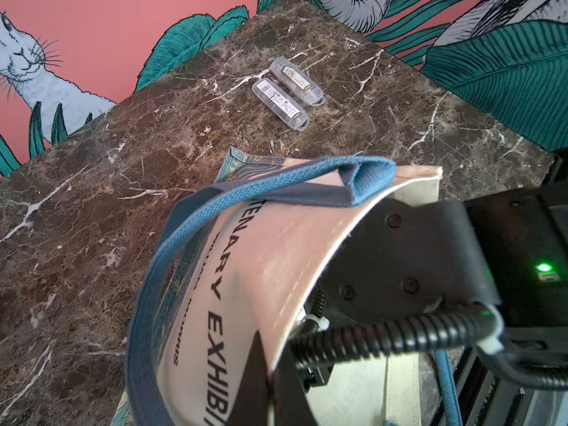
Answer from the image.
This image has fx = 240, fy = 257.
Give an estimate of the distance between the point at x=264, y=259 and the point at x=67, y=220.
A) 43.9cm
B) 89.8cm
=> A
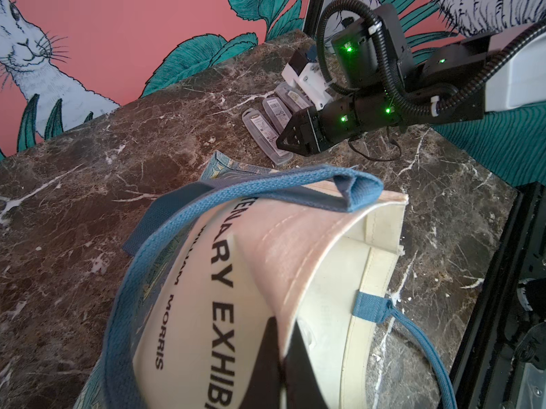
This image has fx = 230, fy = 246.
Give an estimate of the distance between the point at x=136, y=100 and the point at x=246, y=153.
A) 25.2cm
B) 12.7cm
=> A
